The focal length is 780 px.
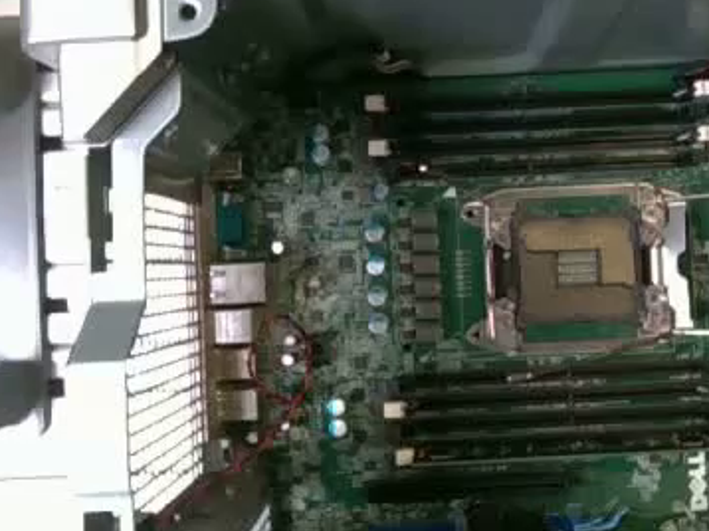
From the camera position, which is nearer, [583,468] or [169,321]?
[169,321]

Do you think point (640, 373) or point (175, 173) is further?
point (640, 373)

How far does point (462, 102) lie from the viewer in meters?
0.36

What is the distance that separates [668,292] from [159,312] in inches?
8.68

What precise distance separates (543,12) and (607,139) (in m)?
0.11

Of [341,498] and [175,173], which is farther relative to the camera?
[341,498]

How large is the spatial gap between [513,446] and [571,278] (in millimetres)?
81

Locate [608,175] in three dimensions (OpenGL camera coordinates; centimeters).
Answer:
(11.8, 4.2, -35.1)

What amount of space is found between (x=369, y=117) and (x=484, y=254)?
0.268ft

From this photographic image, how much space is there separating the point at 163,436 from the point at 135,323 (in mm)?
52

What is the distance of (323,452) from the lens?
36.4 cm

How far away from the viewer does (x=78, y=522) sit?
21.9 centimetres

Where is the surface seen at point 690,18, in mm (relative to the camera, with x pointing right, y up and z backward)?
(126, 93, -277)

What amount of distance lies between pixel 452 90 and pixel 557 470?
0.18m

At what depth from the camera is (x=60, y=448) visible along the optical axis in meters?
0.39

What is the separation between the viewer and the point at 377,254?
1.186 feet

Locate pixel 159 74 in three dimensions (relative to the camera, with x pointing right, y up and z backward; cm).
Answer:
(-5.6, 5.5, -22.7)

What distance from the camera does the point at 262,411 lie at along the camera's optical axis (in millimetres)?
360

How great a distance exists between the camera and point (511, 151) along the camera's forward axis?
0.35m

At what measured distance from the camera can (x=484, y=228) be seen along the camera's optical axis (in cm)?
35.4

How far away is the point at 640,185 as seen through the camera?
1.139 ft
